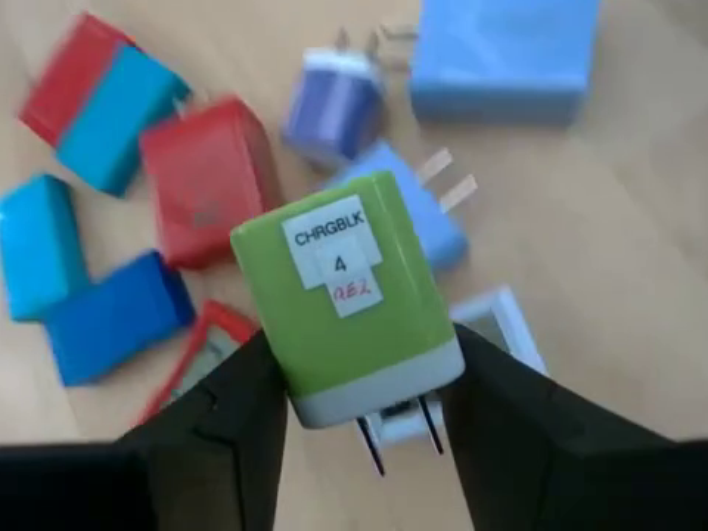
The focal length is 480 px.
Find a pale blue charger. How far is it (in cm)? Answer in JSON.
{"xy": [503, 52], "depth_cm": 15.3}
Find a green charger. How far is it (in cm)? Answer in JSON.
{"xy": [329, 255], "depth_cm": 7.9}
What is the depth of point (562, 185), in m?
0.165
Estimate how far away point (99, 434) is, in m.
0.205
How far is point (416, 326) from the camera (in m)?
0.078
